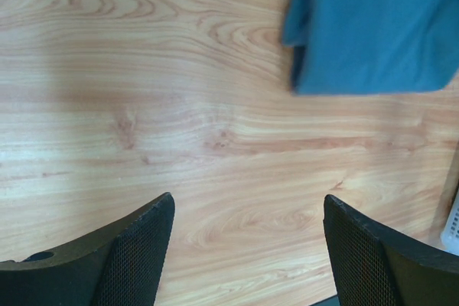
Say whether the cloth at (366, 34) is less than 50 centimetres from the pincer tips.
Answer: yes
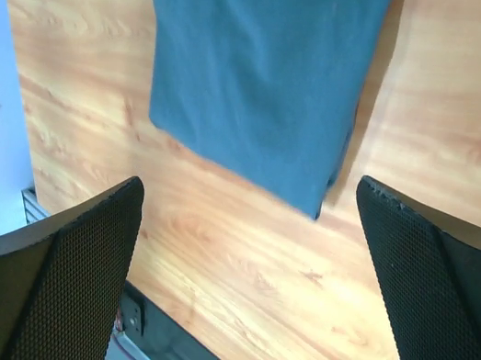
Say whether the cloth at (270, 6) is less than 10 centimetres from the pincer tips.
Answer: no
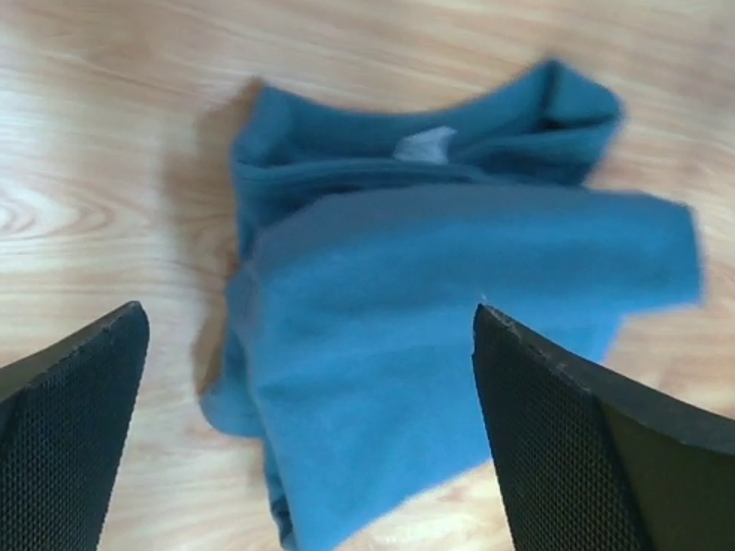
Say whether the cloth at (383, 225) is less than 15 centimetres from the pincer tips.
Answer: yes
